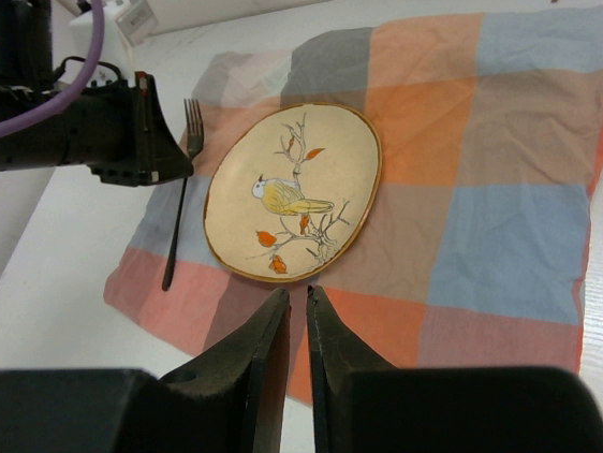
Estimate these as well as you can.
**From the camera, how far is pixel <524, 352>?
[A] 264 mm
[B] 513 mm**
A

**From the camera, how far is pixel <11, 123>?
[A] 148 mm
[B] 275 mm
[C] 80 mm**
B

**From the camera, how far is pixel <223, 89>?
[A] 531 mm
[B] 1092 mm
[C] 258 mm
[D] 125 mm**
A

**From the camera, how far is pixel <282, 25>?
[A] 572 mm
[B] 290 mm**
A

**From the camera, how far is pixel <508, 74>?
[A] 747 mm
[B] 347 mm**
B

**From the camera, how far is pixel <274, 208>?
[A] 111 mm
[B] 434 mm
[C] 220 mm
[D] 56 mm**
B

